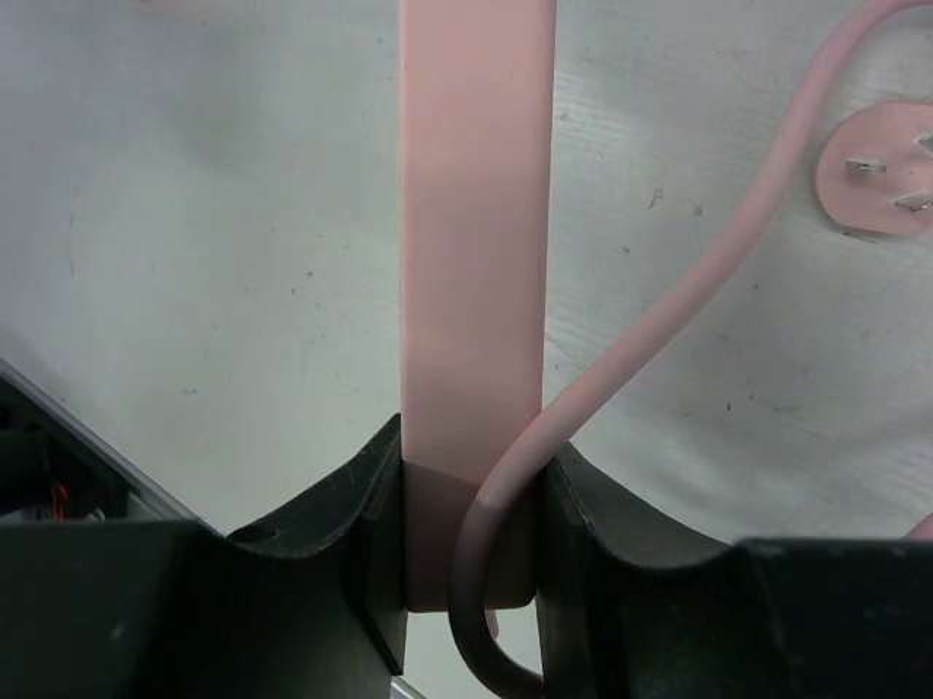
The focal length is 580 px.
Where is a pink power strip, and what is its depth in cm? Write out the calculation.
Position in the image: (477, 57)
Edge pixels: (401, 305), (543, 305)
Size in the image = 543 − 401 = 142 px
Physical size ≈ 2.5 cm
Distance from the camera = focal length × physical size / size in the image = 580 × 2.5 / 142 = 10.2 cm
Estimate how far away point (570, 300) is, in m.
0.221
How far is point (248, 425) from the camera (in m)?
0.331
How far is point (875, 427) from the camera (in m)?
0.177
